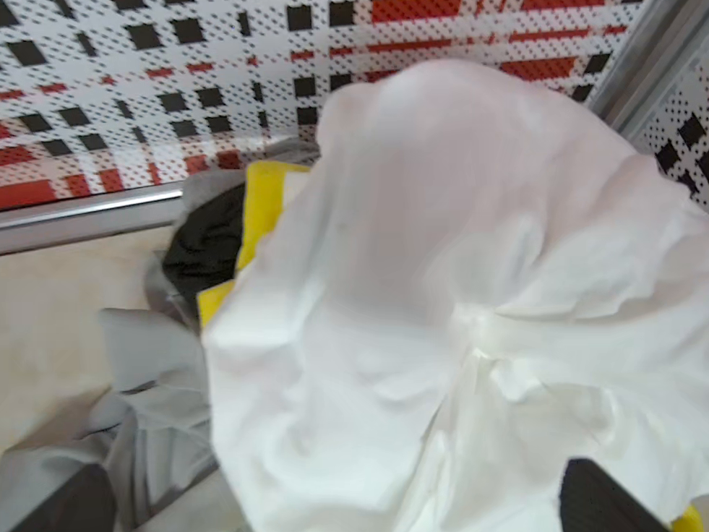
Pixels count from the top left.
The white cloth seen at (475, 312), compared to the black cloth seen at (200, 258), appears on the right side in the image.
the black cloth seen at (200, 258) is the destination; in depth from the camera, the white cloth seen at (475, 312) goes farther
